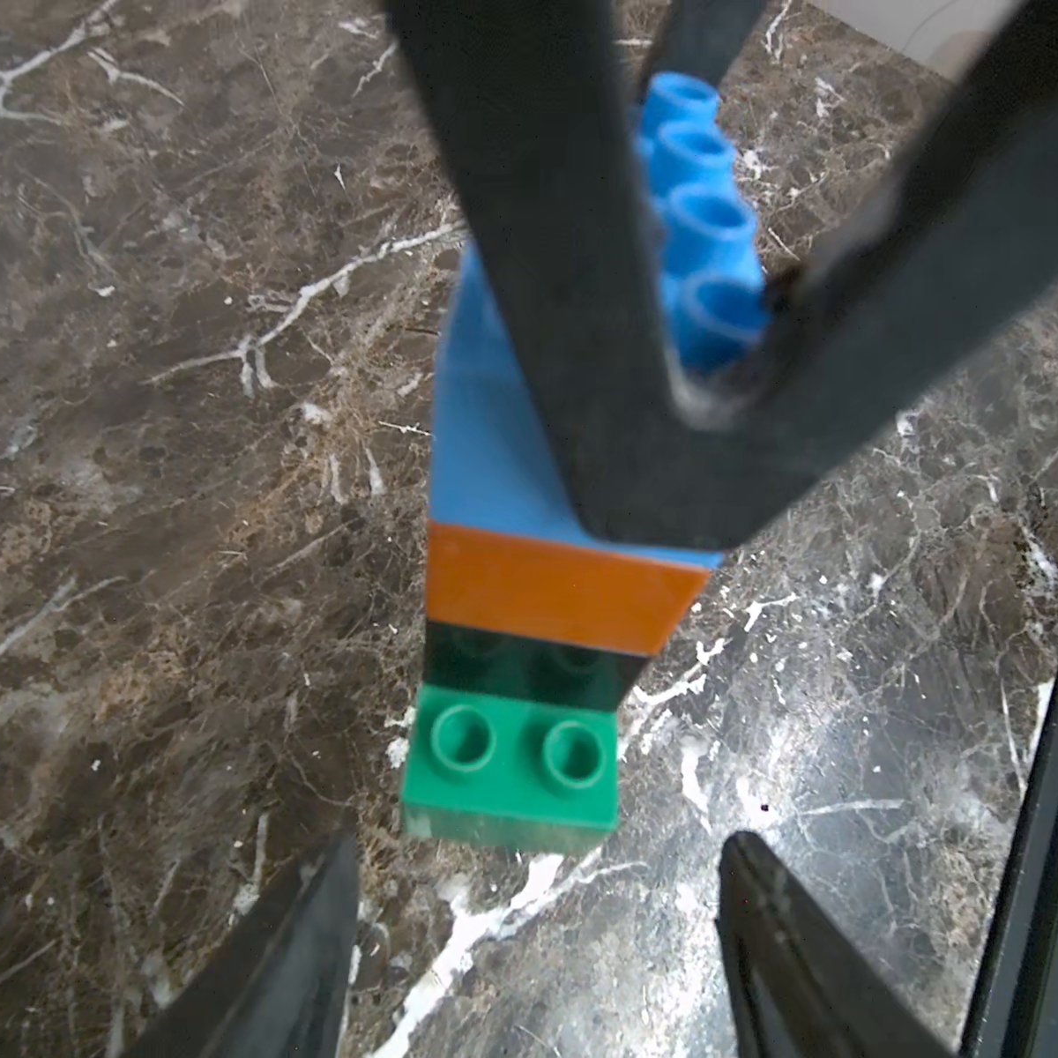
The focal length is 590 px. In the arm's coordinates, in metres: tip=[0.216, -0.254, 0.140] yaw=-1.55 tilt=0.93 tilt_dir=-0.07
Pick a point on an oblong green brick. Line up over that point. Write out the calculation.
Oblong green brick: at (510, 778)
Where the gripper would land: (532, 865)
Gap right in the picture ≈ -0.005 m
Gap up in the picture ≈ 0.011 m
Picture right, in the arm's axes = (cos(yaw), sin(yaw)) = (cos(-1.55), sin(-1.55)) = (0.021, -1.000)
Picture up, in the arm's axes = (-sin(yaw), cos(yaw)) = (1.000, 0.021)
Move = gap right * picture right + gap up * picture up = -0.005 * (0.021, -1.000) + 0.011 * (1.000, 0.021) = (0.011, 0.005) m
New position = tip + move = (0.216, -0.254) + (0.011, 0.005) = (0.227, -0.249) m
Length of the move = sqrt(0.011^2 + 0.005^2) = 0.012 m
Lined up to begin with (within 0.02 m)? 0.012 < 0.02, so yes
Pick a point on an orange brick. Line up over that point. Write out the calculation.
Orange brick: at (555, 588)
Where the gripper would land: (532, 865)
Gap right in the picture ≈ -0.002 m
Gap up in the picture ≈ 0.028 m
Picture right, in the arm's axes = (cos(yaw), sin(yaw)) = (cos(-1.55), sin(-1.55)) = (0.021, -1.000)
Picture up, in the arm's axes = (-sin(yaw), cos(yaw)) = (1.000, 0.021)
Move = gap right * picture right + gap up * picture up = -0.002 * (0.021, -1.000) + 0.028 * (1.000, 0.021) = (0.028, 0.003) m
New position = tip + move = (0.216, -0.254) + (0.028, 0.003) = (0.244, -0.251) m
Length of the move = sqrt(0.028^2 + 0.003^2) = 0.028 m
Lined up to begin with (within 0.02 m)? 0.028 >= 0.02, so no
